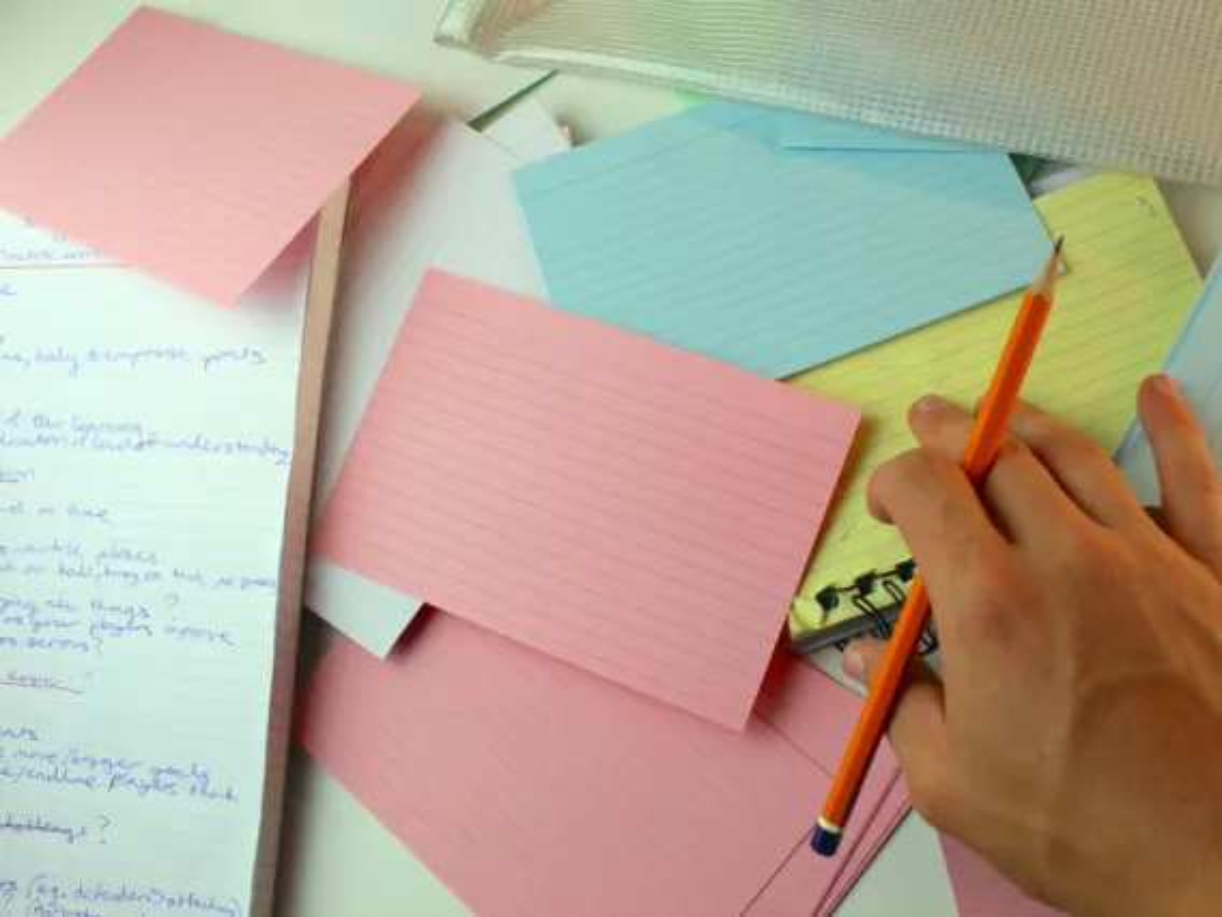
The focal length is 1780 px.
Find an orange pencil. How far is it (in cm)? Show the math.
Position in the image: (919, 597)
Edge pixels: (820, 851), (1061, 240)
Apparent size = sqrt((1061 - 820)^2 + (851 - 240)^2) = 657 px
Actual size: about 16.6 cm
Depth = focal length * actual size / apparent size = 1780 * 16.6 / 657 = 45.0 cm
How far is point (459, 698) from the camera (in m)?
0.520
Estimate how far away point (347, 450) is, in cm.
55.4
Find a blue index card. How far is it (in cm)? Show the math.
Position in the image: (773, 235)
Edge pixels: (528, 227), (1044, 248)
Apparent size = sqrt((1044 - 528)^2 + (248 - 227)^2) = 516 px
Actual size: about 15.6 cm
Depth = focal length * actual size / apparent size = 1780 * 15.6 / 516 = 53.8 cm
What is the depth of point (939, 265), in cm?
52.5
